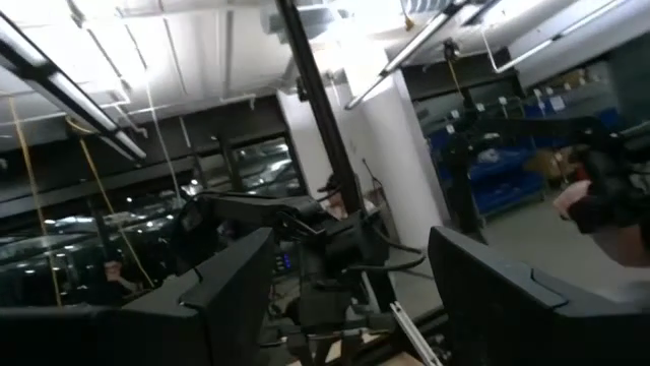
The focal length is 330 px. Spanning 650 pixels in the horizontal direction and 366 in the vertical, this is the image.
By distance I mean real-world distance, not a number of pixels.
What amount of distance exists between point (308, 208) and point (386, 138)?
180.01 inches

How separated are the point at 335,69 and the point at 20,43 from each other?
3.80 meters

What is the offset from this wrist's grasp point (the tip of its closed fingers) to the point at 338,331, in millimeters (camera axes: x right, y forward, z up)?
(5, 304, -165)

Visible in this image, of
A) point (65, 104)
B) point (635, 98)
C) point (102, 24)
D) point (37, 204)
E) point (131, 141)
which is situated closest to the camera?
point (65, 104)

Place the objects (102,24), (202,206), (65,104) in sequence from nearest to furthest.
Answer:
1. (202,206)
2. (65,104)
3. (102,24)

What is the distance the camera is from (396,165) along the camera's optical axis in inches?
191.05

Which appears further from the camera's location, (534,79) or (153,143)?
(534,79)

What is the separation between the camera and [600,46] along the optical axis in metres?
4.63

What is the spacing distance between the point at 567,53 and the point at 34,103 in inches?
276.85

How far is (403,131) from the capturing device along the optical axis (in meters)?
4.70

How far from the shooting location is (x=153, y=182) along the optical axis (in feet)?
14.62

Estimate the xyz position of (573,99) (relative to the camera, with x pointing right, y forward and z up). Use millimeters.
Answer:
(3837, 5061, 1354)

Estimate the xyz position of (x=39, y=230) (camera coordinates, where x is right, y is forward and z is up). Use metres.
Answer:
(-3.512, 3.963, -0.538)

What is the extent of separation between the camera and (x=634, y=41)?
14.758 feet

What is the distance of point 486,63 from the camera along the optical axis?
5647mm

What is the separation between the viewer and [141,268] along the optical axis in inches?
162.39

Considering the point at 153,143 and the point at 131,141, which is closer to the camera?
the point at 131,141

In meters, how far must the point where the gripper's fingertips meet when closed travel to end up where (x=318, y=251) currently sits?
0.35

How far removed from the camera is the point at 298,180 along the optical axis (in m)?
4.94

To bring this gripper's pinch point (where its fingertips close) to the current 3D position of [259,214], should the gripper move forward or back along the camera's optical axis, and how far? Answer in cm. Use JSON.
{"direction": "forward", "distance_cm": 39.2}

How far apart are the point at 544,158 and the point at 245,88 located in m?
4.69

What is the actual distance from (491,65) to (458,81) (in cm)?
73.9

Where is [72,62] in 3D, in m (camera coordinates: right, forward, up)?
(-2.364, 3.019, 1.148)

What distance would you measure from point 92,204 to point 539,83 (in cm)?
687.1

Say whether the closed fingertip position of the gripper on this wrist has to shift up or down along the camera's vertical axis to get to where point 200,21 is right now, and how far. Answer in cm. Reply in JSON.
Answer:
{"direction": "up", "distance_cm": 156.1}

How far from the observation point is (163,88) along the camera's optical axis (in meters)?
3.99
